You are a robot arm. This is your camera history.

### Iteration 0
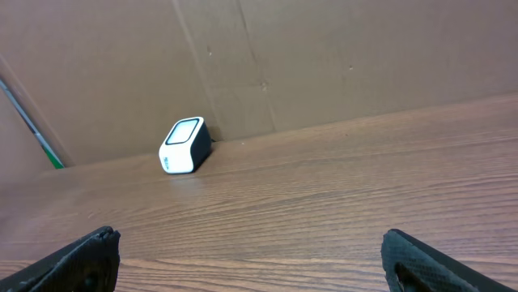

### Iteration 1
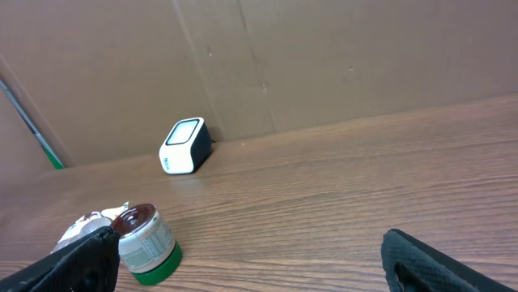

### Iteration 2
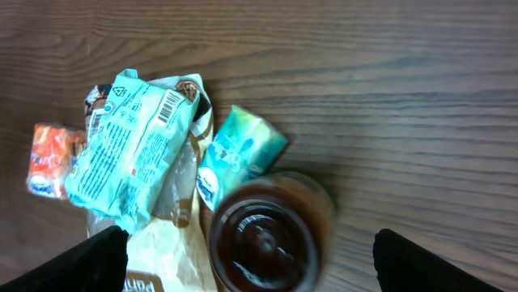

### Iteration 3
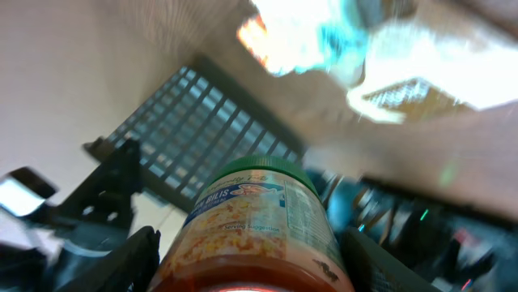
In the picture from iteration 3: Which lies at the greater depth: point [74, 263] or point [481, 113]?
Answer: That's point [74, 263].
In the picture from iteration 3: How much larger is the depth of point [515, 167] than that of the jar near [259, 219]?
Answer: Point [515, 167] is farther by 177 mm.
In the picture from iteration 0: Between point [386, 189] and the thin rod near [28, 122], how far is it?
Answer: Just about 1136 mm.
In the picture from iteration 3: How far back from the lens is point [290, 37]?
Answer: The camera is 199 mm from point [290, 37].
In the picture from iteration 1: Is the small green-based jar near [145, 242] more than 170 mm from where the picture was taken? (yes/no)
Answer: Yes.
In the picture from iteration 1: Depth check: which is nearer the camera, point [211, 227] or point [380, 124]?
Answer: That would be point [211, 227].
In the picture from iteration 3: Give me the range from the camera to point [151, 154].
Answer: Its depth is about 471 mm.
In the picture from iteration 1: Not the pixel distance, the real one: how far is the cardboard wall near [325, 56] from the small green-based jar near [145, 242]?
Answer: Around 468 mm, point to point.
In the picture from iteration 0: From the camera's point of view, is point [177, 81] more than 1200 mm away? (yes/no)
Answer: No.
